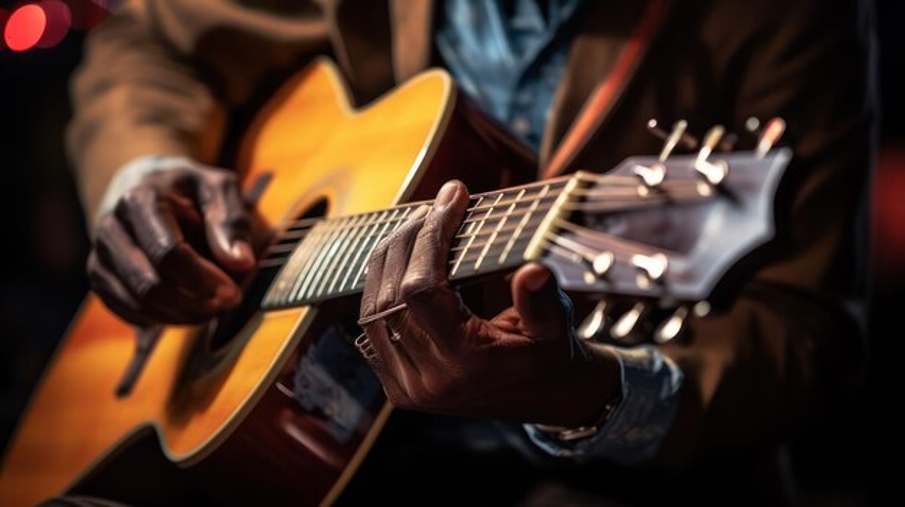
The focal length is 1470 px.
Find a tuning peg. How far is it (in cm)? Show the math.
Position in the image: (704, 153)
Edges: (710, 184), (714, 126)
Apparent size = sqrt((714 - 710)**2 + (184 - 126)**2) = 58 px
Actual size ~ 4.6 cm
Distance = focal length * actual size / apparent size = 1470 * 4.6 / 58 = 116.6 cm
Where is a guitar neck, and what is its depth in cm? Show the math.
Position in the image: (360, 233)
Edges: (271, 285), (554, 204)
Apparent size = sqrt((554 - 271)**2 + (285 - 204)**2) = 294 px
Actual size ~ 25.8 cm
Distance = focal length * actual size / apparent size = 1470 * 25.8 / 294 = 129.0 cm
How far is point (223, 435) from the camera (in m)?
1.39
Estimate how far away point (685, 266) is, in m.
1.17
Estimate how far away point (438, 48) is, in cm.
176.4
